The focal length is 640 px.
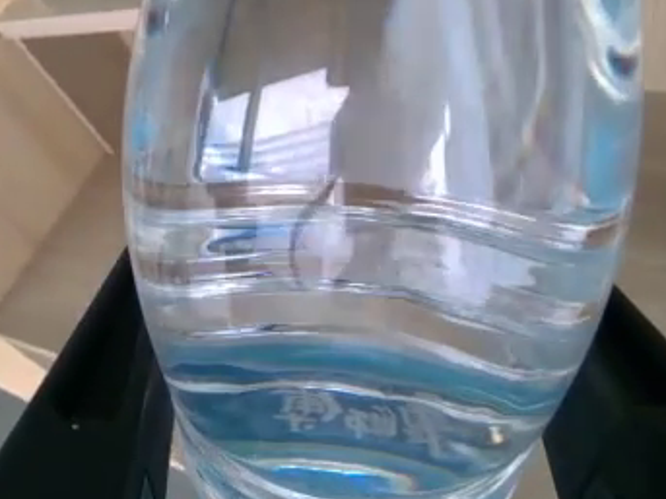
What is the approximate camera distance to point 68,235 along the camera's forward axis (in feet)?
3.040

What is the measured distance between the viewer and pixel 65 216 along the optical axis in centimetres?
95.1

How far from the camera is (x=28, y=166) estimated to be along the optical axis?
889mm

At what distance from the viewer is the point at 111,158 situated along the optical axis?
985mm

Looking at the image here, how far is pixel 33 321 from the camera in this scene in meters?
0.857

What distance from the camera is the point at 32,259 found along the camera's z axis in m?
0.919

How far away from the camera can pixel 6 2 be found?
834 millimetres
